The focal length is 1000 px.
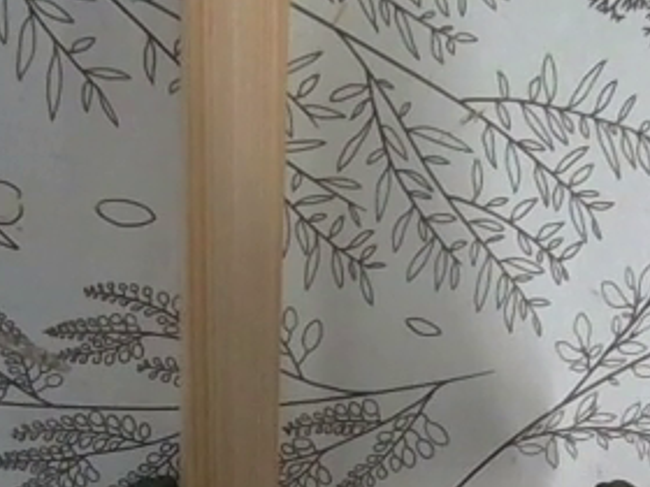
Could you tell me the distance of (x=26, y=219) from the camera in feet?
0.469

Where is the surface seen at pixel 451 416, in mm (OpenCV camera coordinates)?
(20, 28, 157)

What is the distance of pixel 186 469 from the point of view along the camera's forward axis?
0.461 ft

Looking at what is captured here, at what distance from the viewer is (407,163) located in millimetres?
151

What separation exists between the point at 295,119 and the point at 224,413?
44 mm

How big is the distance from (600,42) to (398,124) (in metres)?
0.034

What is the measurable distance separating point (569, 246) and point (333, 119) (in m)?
0.042

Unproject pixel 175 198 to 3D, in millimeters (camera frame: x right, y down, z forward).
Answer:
(-21, -6, 146)

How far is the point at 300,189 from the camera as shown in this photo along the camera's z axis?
149 millimetres

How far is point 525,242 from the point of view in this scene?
6.13 inches

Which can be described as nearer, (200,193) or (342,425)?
(200,193)

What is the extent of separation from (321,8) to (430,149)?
2.6 cm

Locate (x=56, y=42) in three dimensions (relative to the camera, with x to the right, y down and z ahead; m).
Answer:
(-0.036, -0.026, 0.141)

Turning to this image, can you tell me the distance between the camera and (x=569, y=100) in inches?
6.08

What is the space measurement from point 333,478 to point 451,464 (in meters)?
0.019

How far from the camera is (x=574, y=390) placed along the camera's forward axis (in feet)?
0.524

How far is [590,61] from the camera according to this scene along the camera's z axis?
0.506ft

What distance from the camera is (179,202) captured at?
5.75 inches

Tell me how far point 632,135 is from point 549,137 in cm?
1.4

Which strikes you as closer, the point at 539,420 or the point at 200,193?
the point at 200,193
